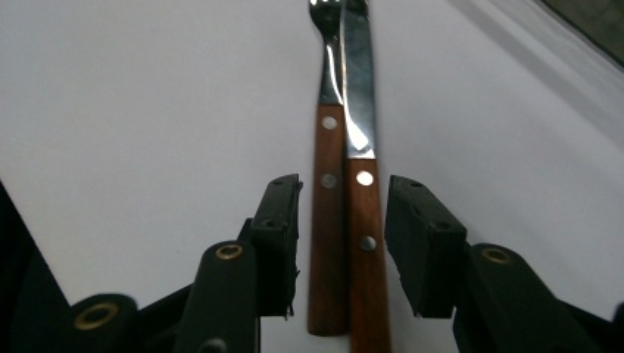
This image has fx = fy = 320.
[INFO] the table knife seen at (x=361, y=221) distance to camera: 136 millimetres.
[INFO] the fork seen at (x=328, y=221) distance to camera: 137 millimetres.
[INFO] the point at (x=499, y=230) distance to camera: 134 millimetres.
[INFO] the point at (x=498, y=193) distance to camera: 137 millimetres.
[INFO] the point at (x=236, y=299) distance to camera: 55 millimetres.
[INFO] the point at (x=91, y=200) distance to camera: 152 millimetres.
